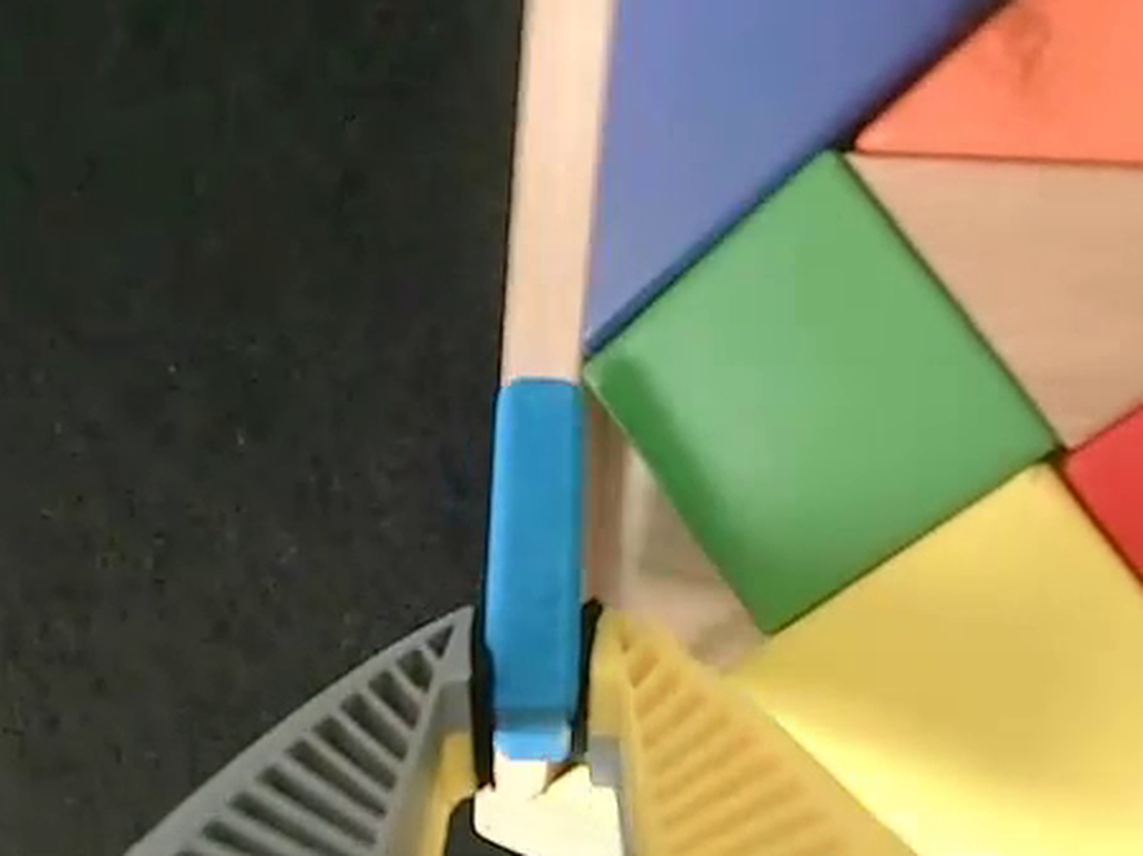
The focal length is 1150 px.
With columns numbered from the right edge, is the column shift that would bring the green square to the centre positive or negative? positive
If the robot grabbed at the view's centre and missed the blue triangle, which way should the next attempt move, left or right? right
